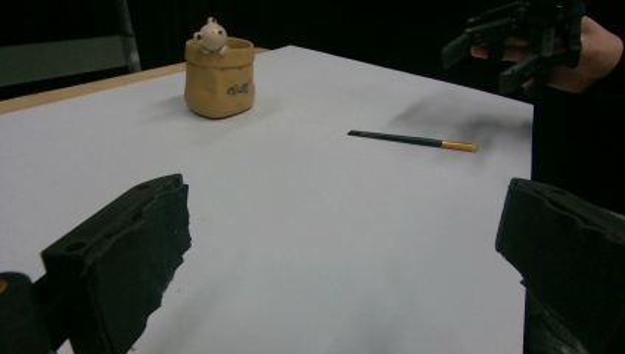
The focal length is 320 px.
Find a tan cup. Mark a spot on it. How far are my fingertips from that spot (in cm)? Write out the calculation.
Where the fingertips would meet: at (339, 198), depth ≈ 11.4 cm
Tan cup: at (220, 90), depth ≈ 36.0 cm
Ahead = object depth - fingertip depth = 36.0 - 11.4 = 24.6 cm
Right of the fingertips ≈ -11.4 cm
Down from the fingertips ≈ -10.5 cm
Distance = √(ahead² + right² + down²) = √(24.6² + (-11.4)² + (-10.5)²) = 29.1 cm
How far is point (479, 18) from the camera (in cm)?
38.9
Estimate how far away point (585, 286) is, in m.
0.07
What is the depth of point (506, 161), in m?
0.36
